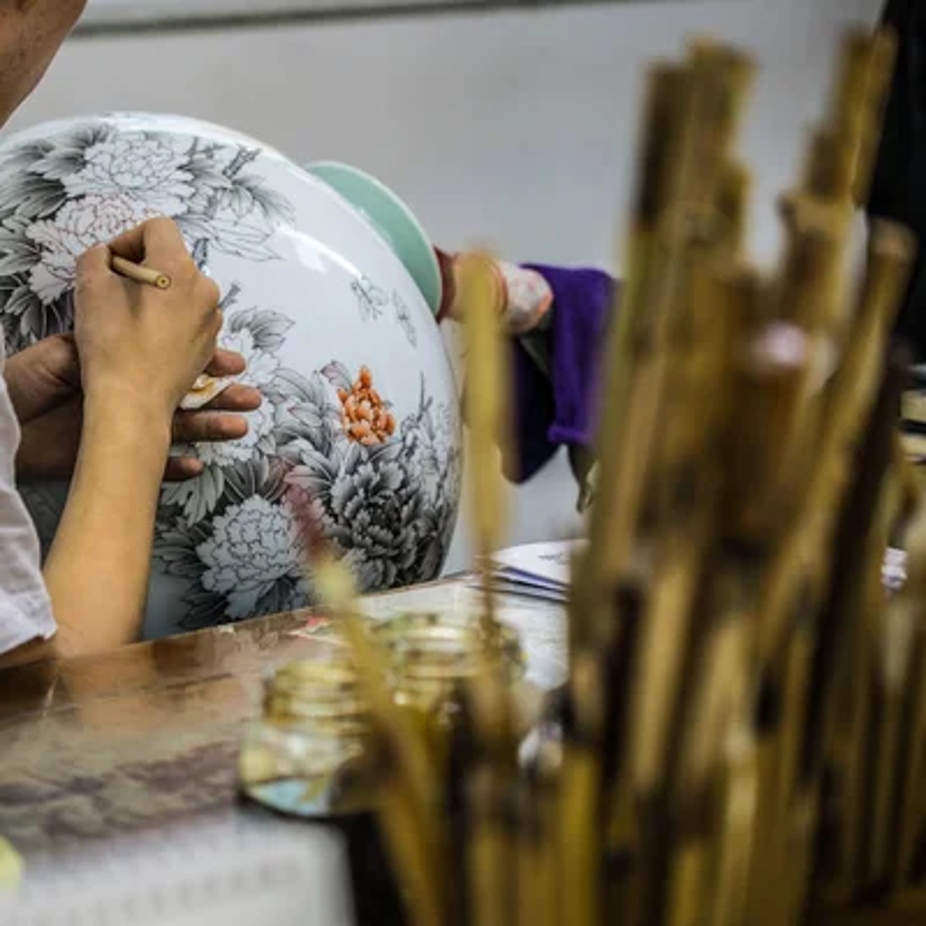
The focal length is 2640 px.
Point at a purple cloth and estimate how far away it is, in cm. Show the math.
Location: (568, 373)
Edge pixels: (526, 480), (586, 269)
Size in pixels = √((586 - 526)² + (480 - 269)²) = 219 px
Real size ≈ 21.0 cm
Depth = focal length · real size / size in pixels = 2640 · 21.0 / 219 = 253.2 cm
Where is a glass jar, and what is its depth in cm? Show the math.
Location: (311, 744)
Edge pixels: (309, 816), (313, 660)
Size in pixels = √((313 - 309)² + (816 - 660)²) = 156 px
Real size ≈ 7.6 cm
Depth = focal length · real size / size in pixels = 2640 · 7.6 / 156 = 128.6 cm
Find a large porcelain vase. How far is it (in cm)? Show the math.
Location: (278, 313)
Edge pixels: (52, 123), (436, 577)
Size in pixels = √((436 - 52)² + (577 - 123)²) = 595 px
Real size ≈ 42.3 cm
Depth = focal length · real size / size in pixels = 2640 · 42.3 / 595 = 187.7 cm
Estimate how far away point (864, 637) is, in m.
1.11
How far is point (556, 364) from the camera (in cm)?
253.4
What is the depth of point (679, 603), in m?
1.02
